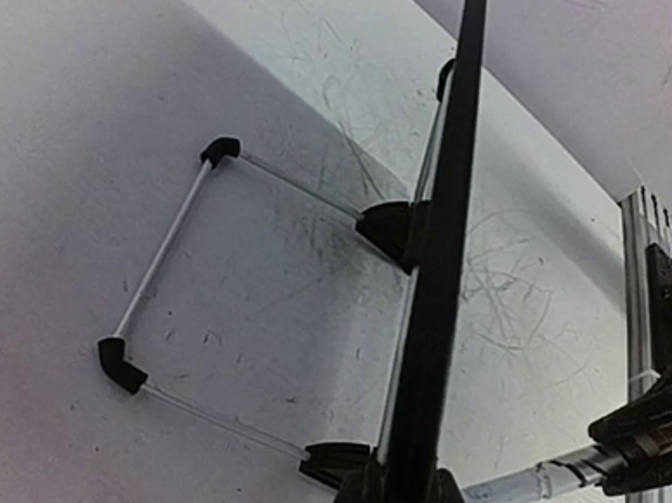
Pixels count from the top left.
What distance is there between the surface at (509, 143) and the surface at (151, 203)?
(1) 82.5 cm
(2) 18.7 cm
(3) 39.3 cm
(3) 39.3 cm

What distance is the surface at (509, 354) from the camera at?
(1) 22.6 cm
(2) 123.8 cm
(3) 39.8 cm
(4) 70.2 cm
(3) 39.8 cm

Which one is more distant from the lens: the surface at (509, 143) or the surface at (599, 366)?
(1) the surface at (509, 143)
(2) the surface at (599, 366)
(1) the surface at (509, 143)

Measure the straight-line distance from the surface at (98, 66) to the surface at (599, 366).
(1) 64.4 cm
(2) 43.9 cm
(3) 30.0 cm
(2) 43.9 cm

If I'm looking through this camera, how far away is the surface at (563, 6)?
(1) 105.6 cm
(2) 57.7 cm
(2) 57.7 cm

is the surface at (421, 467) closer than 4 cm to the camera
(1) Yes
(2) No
(2) No

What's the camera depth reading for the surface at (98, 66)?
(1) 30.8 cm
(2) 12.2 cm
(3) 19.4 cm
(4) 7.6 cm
(1) 30.8 cm

